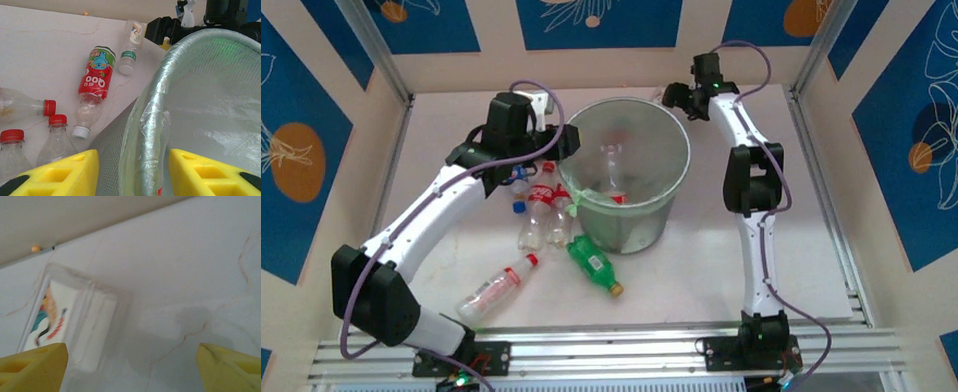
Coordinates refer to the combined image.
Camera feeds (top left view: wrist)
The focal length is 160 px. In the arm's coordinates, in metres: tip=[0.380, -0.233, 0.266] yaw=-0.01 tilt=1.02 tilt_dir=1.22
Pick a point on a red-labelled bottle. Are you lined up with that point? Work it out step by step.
Red-labelled bottle: at (95, 81)
Spot straight below the gripper: (133, 157)
Error right in the picture ≈ 0.014 m (measured parallel to the ground, though from here the point appears left of the landing spot)
Error up in the picture ≈ 0.165 m
Picture right, in the arm's axes = (cos(yaw), sin(yaw)) = (cos(-0.01), sin(-0.01)) = (1.000, -0.010)
Picture up, in the arm's axes = (-sin(yaw), cos(yaw)) = (0.010, 1.000)
Move = error right · picture right + error up · picture up = 0.014 · (1.000, -0.010) + 0.165 · (0.010, 1.000) = (0.016, 0.165) m
Goal = tip + move = (0.380, -0.233) + (0.016, 0.165) = (0.396, -0.068) m
Length of the move = √(0.016² + 0.165²) = 0.166 m
Lined up (within 0.02 m)? 0.166 ≥ 0.02, so no
